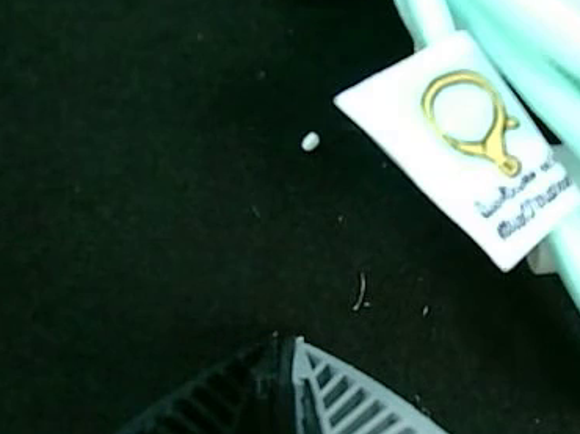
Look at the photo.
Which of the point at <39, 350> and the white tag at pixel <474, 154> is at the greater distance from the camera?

the point at <39, 350>

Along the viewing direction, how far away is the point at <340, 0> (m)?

approx. 0.154 meters

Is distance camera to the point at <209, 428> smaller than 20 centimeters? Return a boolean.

true

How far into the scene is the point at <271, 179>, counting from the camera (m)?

approx. 0.153 meters

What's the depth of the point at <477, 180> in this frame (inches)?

approx. 4.6 inches

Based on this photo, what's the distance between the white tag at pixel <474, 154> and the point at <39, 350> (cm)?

approx. 10.1 centimeters

